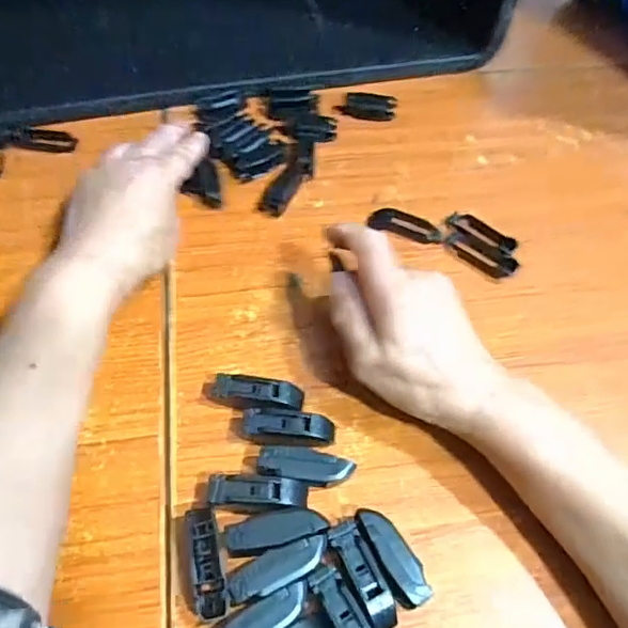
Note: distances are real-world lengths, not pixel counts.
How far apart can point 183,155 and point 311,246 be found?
0.376 feet

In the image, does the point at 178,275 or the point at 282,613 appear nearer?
the point at 282,613

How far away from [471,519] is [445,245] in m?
0.205

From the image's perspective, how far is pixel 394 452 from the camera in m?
0.360

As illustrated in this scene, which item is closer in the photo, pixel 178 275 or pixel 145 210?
pixel 145 210

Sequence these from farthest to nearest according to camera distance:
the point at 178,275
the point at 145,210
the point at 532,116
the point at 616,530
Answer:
the point at 532,116, the point at 178,275, the point at 145,210, the point at 616,530

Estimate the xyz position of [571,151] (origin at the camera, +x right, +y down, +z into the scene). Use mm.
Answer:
(228, -144, 526)

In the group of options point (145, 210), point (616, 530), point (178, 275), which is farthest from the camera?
point (178, 275)

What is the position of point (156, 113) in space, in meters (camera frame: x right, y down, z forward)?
(-0.138, -0.176, 0.524)

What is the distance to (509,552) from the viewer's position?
1.081 feet

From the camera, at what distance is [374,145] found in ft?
1.684

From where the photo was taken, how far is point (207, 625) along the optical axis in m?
0.303

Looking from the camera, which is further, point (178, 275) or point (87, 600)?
point (178, 275)

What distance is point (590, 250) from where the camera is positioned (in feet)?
1.574

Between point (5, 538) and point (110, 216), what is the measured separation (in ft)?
0.644

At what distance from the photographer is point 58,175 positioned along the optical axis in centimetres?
48.6

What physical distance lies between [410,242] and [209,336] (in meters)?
0.166

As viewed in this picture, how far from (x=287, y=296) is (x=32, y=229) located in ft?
0.661

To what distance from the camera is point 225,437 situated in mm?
361

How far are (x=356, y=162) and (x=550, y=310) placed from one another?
0.646ft

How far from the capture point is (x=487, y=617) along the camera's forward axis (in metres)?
0.313

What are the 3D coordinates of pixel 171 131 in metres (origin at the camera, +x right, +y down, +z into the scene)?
(-0.111, -0.142, 0.465)

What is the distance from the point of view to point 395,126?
1.724ft
